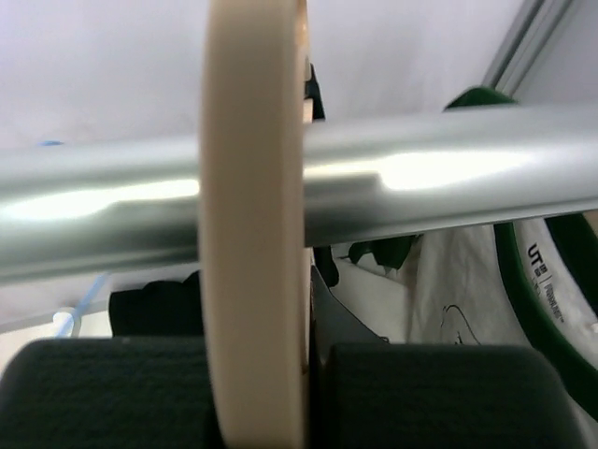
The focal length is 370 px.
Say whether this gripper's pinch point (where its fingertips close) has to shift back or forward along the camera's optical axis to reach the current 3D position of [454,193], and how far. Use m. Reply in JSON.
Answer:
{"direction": "back", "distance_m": 0.083}

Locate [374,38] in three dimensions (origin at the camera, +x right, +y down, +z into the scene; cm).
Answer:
(6.3, -16.6, 32.0)

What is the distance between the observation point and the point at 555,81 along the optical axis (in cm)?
34.9

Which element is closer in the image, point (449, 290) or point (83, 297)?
point (449, 290)

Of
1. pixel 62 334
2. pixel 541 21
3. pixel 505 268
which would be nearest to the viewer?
pixel 505 268

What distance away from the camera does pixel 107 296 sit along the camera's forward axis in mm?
545

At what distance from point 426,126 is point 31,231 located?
0.073 metres

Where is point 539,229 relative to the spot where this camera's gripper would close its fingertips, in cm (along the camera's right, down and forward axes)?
(15.8, -1.5, 9.1)

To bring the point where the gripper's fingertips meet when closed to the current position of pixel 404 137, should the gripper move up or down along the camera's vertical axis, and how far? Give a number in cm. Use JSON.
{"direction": "up", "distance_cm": 3.3}

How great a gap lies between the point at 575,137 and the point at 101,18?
0.283 meters

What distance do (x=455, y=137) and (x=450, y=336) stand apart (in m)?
0.345

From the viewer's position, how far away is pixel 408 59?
0.351m

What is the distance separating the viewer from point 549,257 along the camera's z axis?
9.09 inches

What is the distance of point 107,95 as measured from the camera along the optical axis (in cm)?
29.0

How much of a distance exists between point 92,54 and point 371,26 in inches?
8.63

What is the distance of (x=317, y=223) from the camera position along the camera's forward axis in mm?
66

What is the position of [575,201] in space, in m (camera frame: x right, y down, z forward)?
(0.053, -0.005, 0.070)

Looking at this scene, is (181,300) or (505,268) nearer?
(505,268)

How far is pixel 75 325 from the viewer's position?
20.70 inches

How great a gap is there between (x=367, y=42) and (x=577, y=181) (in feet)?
0.976

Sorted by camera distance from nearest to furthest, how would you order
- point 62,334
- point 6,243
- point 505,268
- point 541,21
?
point 6,243, point 505,268, point 541,21, point 62,334

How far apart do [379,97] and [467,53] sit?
97 millimetres

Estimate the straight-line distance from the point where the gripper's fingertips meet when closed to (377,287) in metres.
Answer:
0.443

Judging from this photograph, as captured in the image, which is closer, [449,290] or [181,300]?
[449,290]

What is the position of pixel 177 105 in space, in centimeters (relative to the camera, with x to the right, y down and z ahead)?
(-10.9, -10.5, 31.5)

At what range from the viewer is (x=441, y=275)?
15.01 inches

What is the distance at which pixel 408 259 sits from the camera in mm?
535
